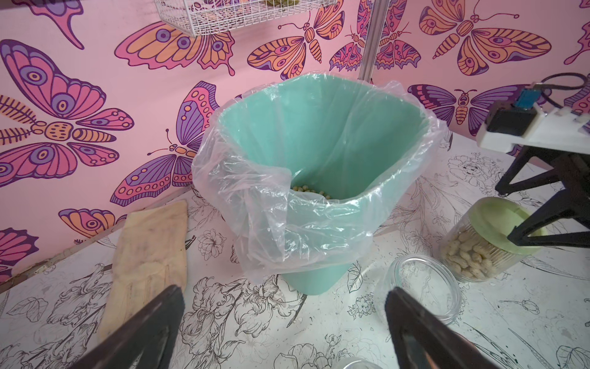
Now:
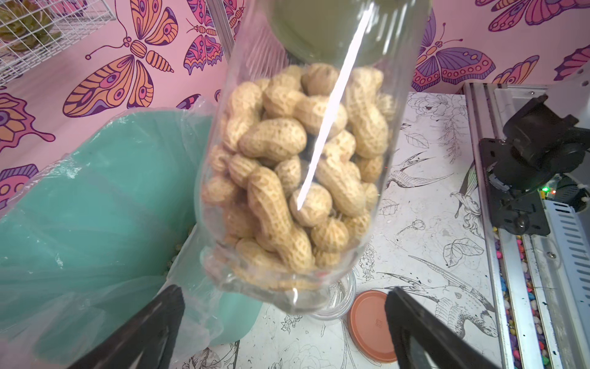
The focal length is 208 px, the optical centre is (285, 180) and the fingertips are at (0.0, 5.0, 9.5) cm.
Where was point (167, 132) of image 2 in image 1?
[340, 99]
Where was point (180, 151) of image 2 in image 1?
[337, 120]
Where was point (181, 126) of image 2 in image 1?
[361, 97]
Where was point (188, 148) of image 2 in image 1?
[350, 119]
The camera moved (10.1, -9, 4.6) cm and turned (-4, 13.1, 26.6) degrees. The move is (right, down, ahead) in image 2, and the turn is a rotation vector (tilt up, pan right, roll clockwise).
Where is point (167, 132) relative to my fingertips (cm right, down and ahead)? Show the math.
Same point in image 1: (340, 99)
Lens distortion: small
Without the rotation = (340, 99) rotated by (4, -13.1, -26.6) degrees = (248, 78)
Disparity in x = 248 - 167 = 81 px
Pixels from centre = 248 - 285 = -37 px
Depth = (focal length · move right - pixels from centre · move ahead) / disparity = (208 · 10.1 - (-37) · 4.6) / 81 = (2100.8 - (-170.2)) / 81 = 2271 / 81 = 28.0 cm
Right of the camera ≈ -15.8 cm
Down from the camera ≈ -6.2 cm
From the fingertips = (right, down, depth) - fingertips = (-15.8, -6.2, 28.0) - (0.0, 5.0, 9.5) = (-15.8, -11.2, 18.5) cm
Between the fingers? no
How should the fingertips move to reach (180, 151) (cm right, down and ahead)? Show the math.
Same point in image 1: (337, 120)
Lens distortion: small
Without the rotation = (337, 120) rotated by (4, -13.1, -26.6) degrees = (255, 99)
Disparity in x = 255 - 180 = 75 px
Pixels from centre = 255 - 285 = -30 px
Depth = (focal length · move right - pixels from centre · move ahead) / disparity = (208 · 10.1 - (-30) · 4.6) / 75 = (2100.8 - (-138)) / 75 = 2238.8 / 75 = 29.9 cm
Right of the camera ≈ -15.1 cm
Down from the camera ≈ -4.0 cm
From the fingertips = (right, down, depth) - fingertips = (-15.1, -4.0, 29.9) - (0.0, 5.0, 9.5) = (-15.1, -9.0, 20.4) cm
Between the fingers? no
